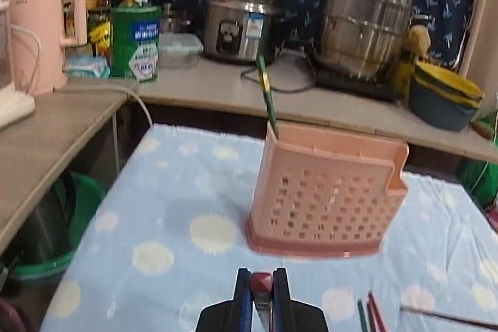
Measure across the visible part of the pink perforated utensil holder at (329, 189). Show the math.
True span ≈ 16.0 cm
Edges: (318, 257), (340, 131)
Span in the image = √((340 − 318)² + (257 − 131)²) = 128 px
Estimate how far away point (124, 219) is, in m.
0.404
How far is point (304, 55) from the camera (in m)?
1.231
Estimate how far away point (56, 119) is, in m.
0.508
